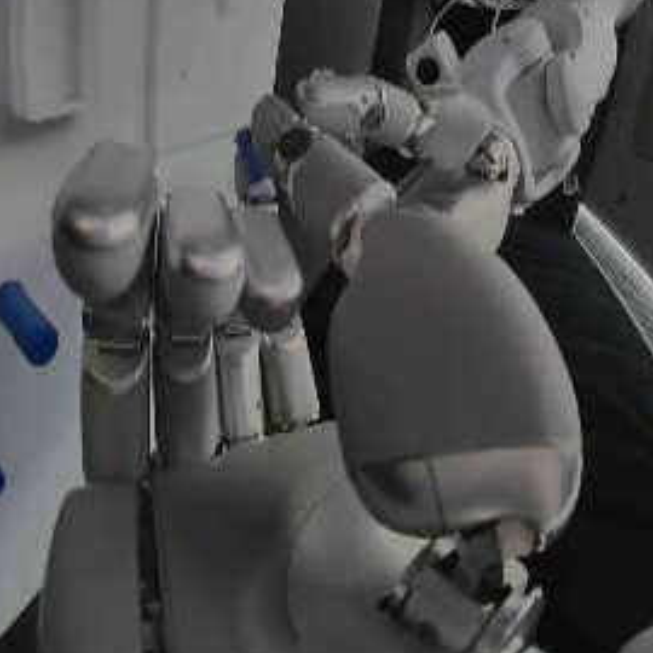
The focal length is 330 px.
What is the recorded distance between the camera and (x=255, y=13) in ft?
0.67

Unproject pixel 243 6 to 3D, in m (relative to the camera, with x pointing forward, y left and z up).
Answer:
(0.189, 0.064, 0.190)

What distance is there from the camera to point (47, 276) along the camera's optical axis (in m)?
0.13

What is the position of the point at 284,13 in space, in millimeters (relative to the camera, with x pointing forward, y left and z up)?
(252, 41, 242)

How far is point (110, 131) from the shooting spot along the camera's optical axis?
5.48 inches

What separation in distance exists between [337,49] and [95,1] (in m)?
0.40

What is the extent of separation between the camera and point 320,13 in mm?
319

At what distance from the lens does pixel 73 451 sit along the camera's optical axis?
18.7cm

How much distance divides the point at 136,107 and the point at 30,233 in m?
0.08

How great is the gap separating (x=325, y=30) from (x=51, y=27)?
359mm

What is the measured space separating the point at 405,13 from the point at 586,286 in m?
1.97

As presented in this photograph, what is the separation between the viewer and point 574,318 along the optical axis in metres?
1.68

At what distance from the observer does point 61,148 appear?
11.6 centimetres

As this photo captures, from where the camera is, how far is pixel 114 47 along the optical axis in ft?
0.39

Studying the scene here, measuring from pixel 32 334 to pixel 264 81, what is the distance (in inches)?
10.03

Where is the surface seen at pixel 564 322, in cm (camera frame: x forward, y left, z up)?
(164.0, -139.1, -4.7)

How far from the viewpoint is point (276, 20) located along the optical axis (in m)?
0.24
